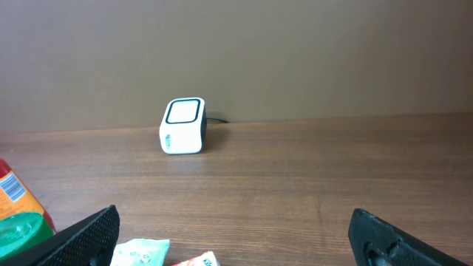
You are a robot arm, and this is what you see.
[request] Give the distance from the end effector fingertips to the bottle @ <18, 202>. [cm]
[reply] 32.1 centimeters
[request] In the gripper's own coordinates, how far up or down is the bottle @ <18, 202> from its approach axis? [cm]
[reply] 12.2 centimeters down
